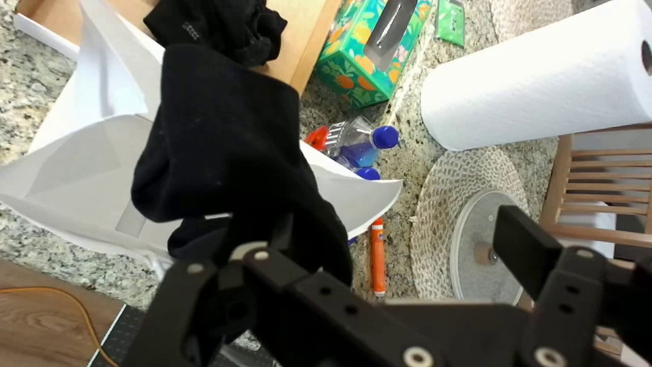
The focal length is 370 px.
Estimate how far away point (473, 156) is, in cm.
70.2
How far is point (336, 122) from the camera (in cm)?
66.7
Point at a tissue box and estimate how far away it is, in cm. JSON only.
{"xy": [377, 27], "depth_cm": 60.2}
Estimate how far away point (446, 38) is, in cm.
66.3
